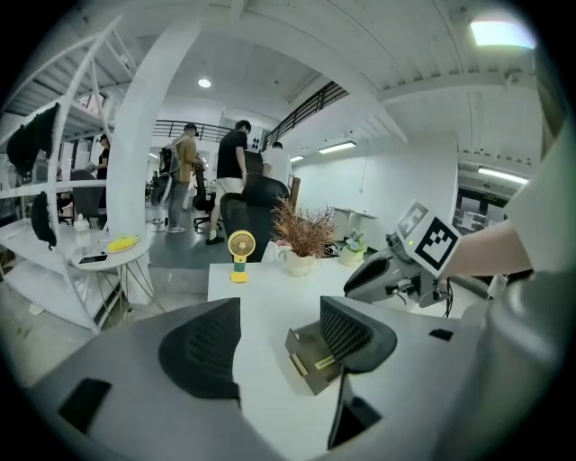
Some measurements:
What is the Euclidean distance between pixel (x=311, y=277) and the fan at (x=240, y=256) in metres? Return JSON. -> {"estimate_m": 0.27}
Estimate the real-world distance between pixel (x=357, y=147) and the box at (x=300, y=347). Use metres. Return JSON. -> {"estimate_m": 3.98}
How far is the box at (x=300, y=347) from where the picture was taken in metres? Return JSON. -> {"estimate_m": 0.18}
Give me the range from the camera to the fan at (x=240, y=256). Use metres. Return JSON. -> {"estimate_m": 0.38}
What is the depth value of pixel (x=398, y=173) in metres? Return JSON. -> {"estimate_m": 2.13}
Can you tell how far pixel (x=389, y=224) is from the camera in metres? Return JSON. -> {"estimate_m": 2.35}
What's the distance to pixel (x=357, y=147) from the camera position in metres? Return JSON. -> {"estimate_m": 2.89}
